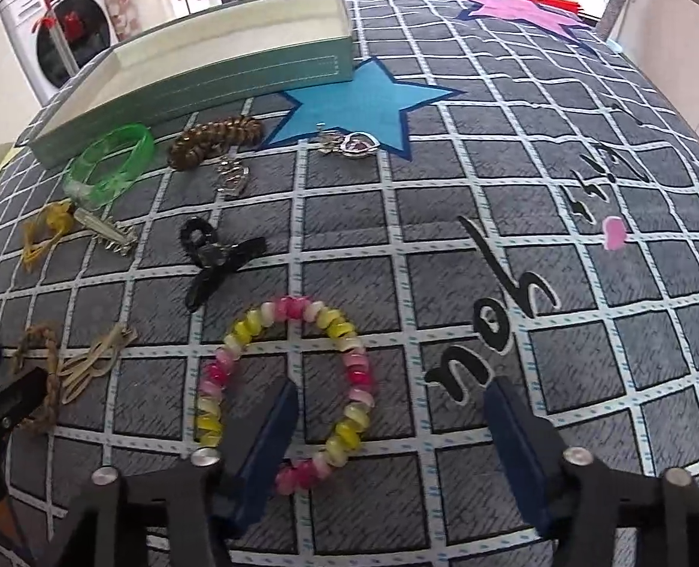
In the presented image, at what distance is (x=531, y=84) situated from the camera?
0.729 feet

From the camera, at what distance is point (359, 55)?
25.9cm

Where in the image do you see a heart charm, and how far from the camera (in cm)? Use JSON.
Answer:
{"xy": [355, 144], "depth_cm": 18.8}

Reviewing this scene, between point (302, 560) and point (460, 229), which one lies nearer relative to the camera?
point (302, 560)

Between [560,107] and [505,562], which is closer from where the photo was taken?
[505,562]

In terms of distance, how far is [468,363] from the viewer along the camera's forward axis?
125mm

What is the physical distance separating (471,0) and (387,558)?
54.1cm

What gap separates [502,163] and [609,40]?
2.122m

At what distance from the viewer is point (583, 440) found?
0.103 m

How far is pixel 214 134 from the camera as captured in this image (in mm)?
197

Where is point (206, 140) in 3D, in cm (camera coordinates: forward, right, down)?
(19.6, -8.7, -8.4)

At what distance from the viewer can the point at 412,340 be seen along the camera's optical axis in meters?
0.132

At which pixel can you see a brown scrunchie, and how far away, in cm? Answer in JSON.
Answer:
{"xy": [213, 139], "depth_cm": 19.8}

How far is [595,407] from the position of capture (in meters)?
0.109

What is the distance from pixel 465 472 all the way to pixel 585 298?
0.289 ft

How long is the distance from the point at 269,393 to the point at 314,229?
3.29 inches

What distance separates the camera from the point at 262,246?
155mm

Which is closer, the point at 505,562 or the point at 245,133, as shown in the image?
the point at 505,562

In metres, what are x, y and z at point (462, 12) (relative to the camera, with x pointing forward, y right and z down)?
(0.319, 0.117, -0.310)
